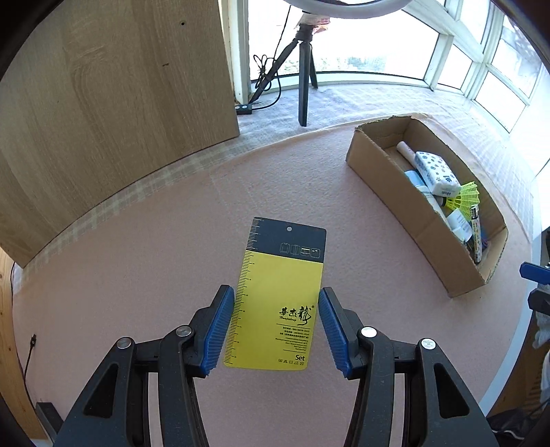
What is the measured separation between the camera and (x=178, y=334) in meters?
0.074

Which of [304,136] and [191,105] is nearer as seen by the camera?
[191,105]

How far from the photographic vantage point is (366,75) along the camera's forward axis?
486mm

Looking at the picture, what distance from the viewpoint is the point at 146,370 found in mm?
60

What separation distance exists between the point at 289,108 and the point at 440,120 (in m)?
0.494

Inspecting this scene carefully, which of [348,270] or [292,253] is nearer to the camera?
[292,253]

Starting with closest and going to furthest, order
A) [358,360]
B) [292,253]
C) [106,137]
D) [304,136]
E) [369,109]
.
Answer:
[358,360] → [292,253] → [106,137] → [304,136] → [369,109]

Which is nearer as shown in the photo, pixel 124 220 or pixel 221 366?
pixel 221 366

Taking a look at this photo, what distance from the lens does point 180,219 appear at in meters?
0.243

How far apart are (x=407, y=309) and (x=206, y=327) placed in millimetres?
216

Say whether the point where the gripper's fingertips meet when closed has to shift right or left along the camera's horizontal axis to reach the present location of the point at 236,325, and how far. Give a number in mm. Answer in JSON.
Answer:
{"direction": "left", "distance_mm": 24}

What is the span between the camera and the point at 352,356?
67 millimetres

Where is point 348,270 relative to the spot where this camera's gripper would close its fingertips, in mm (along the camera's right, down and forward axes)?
(78, 4, 87)

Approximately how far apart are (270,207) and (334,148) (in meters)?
0.157

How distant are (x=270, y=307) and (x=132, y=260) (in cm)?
19.8

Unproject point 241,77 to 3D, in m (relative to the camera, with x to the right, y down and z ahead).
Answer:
(-0.066, -0.296, 0.315)

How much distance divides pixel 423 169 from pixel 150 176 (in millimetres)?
413

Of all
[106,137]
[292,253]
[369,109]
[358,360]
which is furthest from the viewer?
[369,109]

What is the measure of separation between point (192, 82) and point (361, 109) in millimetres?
362

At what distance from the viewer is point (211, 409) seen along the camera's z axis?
14.6 centimetres

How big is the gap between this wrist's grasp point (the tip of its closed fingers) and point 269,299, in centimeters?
1.1

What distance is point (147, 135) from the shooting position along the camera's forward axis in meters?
0.238

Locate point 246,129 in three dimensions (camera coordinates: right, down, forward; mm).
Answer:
(-50, -181, 331)

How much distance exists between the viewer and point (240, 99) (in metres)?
0.365

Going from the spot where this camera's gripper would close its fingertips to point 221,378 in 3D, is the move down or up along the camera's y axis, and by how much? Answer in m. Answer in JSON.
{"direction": "down", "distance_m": 0.102}

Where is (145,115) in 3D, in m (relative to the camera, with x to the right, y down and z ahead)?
(-0.180, -0.164, 0.215)

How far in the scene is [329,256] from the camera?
0.224 m
